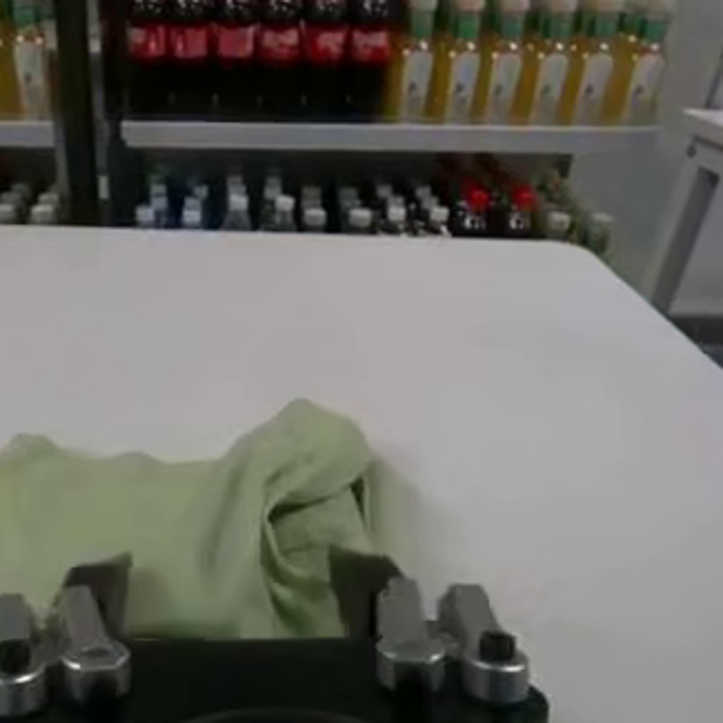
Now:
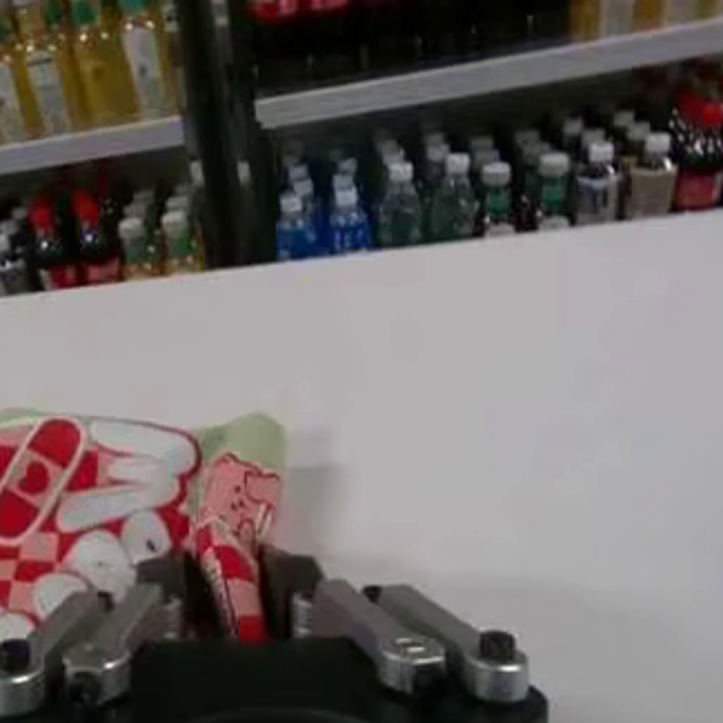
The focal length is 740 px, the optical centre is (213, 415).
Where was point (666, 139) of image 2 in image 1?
[445, 211]
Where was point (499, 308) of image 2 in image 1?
[190, 266]
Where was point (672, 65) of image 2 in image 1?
[465, 156]
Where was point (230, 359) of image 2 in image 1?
[7, 273]
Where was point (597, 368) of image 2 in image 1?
[226, 302]
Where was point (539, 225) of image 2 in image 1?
hidden
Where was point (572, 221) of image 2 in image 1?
hidden
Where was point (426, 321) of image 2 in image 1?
[142, 268]
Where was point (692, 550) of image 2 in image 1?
[217, 381]
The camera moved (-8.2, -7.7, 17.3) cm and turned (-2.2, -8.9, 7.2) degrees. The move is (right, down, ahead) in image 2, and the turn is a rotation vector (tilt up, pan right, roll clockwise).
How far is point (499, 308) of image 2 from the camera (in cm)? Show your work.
Match in image 1: (190, 266)
Lens distortion: small
Without the rotation = (190, 266) rotated by (2.2, 8.9, -7.2) degrees = (285, 232)
Disparity in x = 285 − 499 = -214 px
Pixels from centre = 285 − 213 = 72 px
Depth = (focal length × move right − pixels from centre × move ahead) / disparity = (740 × (-8.2) − 72 × 17.3) / (-214) = (-6068 − 1245.6) / (-214) = -7313.6 / (-214) = 34.2 cm
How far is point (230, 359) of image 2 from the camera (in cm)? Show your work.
Match in image 1: (7, 273)
Lens distortion: small
Without the rotation = (7, 273) rotated by (2.2, 8.9, -7.2) degrees = (108, 268)
Disparity in x = 108 − 230 = -122 px
Pixels from centre = 108 − 213 = -105 px
Depth = (focal length × move right − pixels from centre × move ahead) / disparity = (740 × (-8.2) − (-105) × 17.3) / (-122) = (-6068 − (-1816.5)) / (-122) = -4251.5 / (-122) = 34.8 cm
